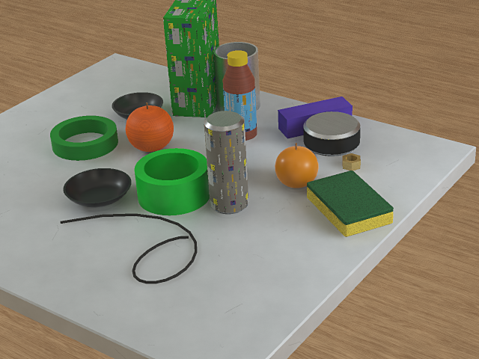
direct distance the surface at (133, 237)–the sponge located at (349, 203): 0.29 m.
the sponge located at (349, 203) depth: 1.27 m.
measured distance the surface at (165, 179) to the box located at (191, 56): 0.23 m.
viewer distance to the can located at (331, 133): 1.41 m.
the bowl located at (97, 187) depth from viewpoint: 1.38 m.
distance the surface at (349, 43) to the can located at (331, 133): 2.19 m.
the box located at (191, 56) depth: 1.50 m.
